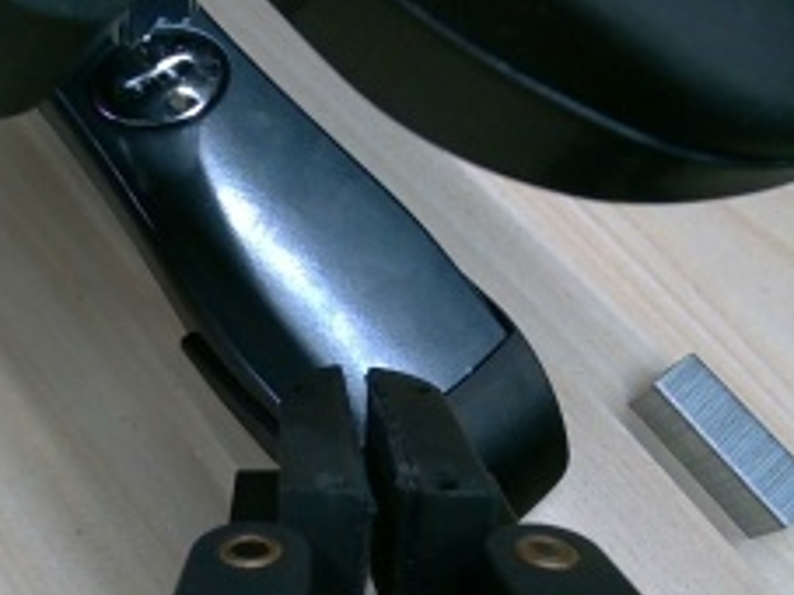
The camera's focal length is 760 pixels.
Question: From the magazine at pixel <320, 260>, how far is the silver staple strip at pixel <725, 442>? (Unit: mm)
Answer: Just about 82 mm.

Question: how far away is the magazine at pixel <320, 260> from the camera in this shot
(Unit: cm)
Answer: I'd say 14.0 cm.

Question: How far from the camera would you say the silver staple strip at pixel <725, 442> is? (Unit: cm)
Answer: Around 14.0 cm.

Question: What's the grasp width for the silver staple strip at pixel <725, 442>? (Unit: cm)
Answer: 1.6 cm wide.

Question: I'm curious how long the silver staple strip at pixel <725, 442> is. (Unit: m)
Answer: 0.034 m, roughly.

